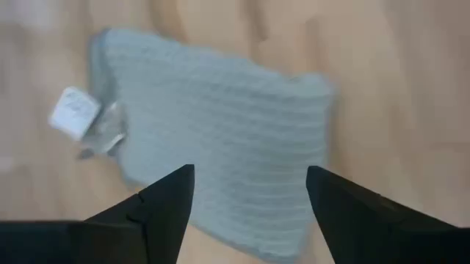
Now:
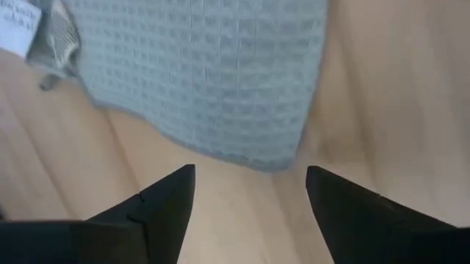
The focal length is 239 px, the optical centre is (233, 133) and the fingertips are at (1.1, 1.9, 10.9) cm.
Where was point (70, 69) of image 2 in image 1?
[112, 151]
